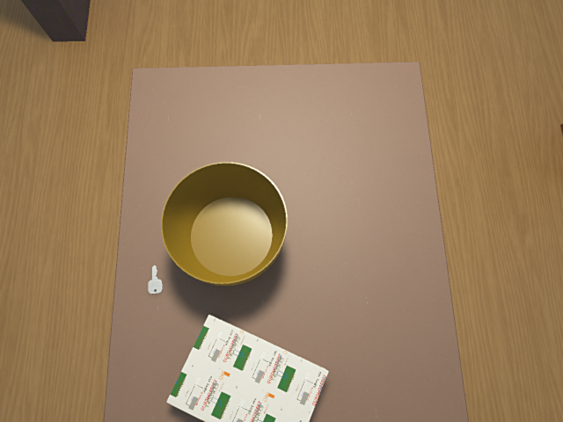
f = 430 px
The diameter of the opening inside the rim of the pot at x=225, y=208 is 17 centimeters.
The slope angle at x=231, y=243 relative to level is 0 deg.
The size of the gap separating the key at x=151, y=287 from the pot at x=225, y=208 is 5 centimeters.
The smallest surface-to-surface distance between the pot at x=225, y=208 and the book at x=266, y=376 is 5 centimeters.
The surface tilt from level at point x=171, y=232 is 81 deg.
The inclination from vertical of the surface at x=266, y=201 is 22 deg.
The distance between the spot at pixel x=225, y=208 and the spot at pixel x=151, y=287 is 17 centimeters.
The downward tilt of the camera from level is 73 deg.
